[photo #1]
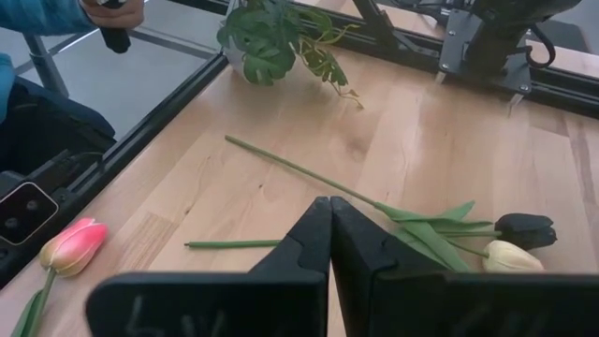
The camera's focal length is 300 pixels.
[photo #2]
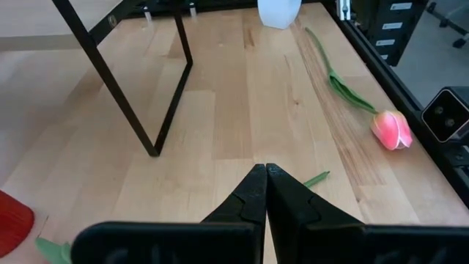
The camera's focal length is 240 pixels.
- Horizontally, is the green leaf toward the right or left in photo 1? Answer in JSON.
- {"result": "left"}
